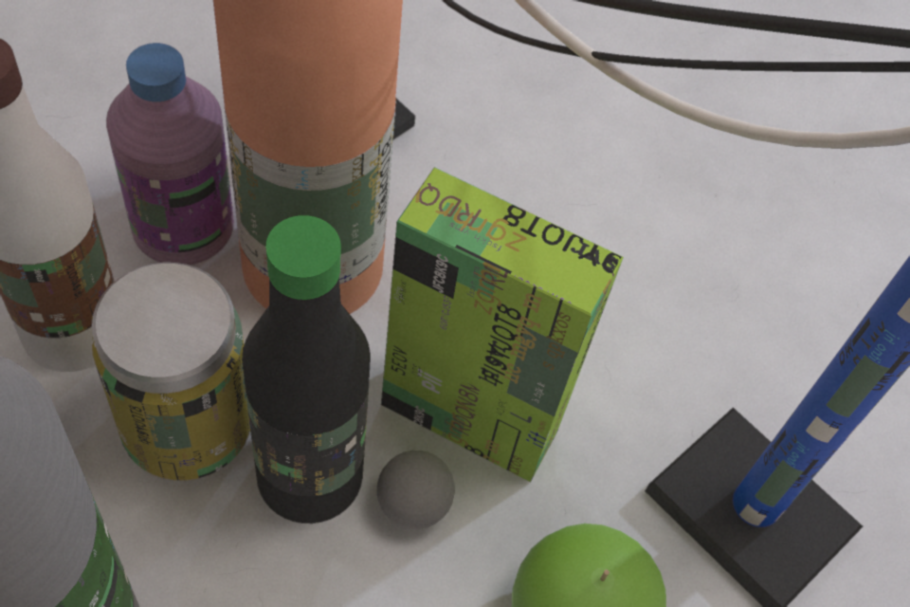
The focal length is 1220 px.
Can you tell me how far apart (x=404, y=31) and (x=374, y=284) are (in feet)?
0.724

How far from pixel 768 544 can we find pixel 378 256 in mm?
277

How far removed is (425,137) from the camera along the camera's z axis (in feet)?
2.694

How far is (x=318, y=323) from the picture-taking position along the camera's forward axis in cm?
51.8

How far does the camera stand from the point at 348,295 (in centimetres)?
72.4

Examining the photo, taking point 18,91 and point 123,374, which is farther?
point 123,374

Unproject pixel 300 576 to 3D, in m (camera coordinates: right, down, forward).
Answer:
(-0.084, 0.147, 0.658)

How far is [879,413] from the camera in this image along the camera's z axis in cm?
74.2

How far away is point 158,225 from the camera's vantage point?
2.346 ft

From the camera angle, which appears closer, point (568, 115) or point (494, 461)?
point (494, 461)

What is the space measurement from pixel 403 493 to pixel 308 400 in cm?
11.8

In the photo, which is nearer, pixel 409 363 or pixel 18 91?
pixel 18 91

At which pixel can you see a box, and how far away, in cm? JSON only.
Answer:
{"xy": [489, 321], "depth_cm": 58.2}

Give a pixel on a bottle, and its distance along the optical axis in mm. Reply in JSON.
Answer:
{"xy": [306, 378], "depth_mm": 542}

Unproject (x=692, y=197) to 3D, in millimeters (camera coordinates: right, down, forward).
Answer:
(159, -71, 816)

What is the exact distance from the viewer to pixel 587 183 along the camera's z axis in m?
0.814

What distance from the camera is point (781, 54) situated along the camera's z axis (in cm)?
89.2

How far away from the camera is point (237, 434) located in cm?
66.6

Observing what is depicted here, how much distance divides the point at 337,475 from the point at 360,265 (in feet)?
0.443
